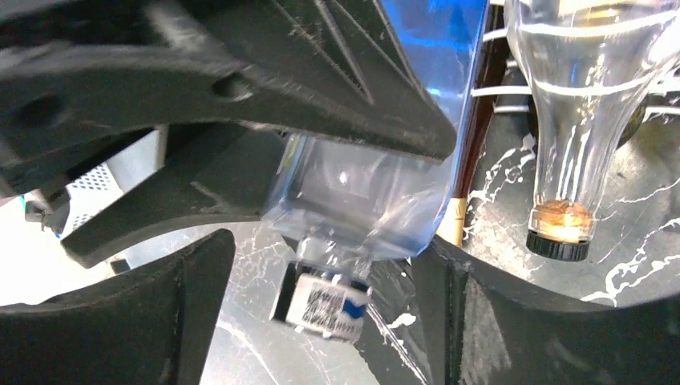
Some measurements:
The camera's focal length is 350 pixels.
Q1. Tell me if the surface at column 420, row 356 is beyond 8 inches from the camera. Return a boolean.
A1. true

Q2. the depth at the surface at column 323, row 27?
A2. The range from the camera to the surface at column 323, row 27 is 3.8 inches.

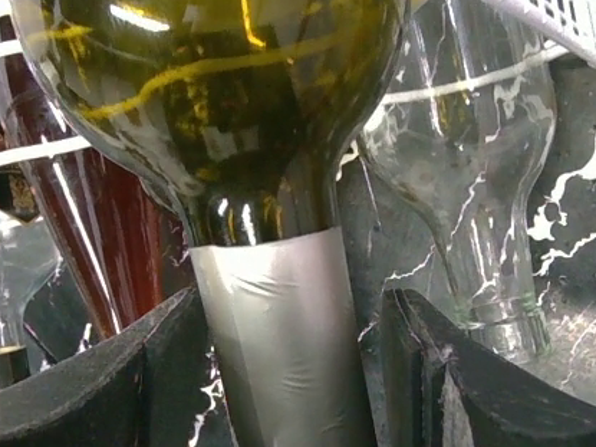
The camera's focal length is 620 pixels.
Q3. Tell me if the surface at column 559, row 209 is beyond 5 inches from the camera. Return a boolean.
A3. true

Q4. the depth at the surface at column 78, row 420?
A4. The range from the camera to the surface at column 78, row 420 is 2.9 inches.

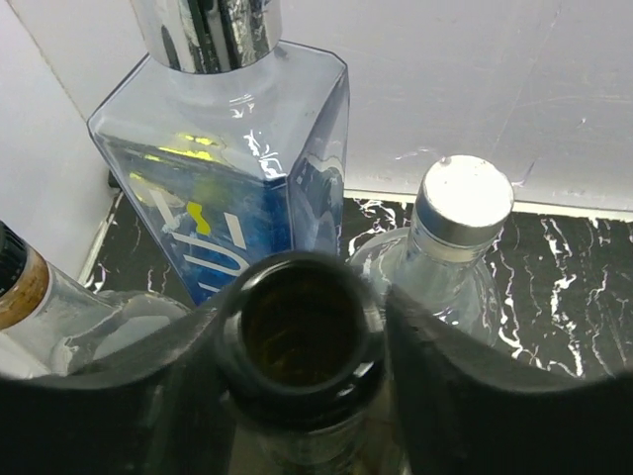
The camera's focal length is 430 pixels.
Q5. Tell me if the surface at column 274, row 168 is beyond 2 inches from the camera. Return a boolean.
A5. true

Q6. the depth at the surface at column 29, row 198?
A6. The range from the camera to the surface at column 29, row 198 is 14.4 inches.

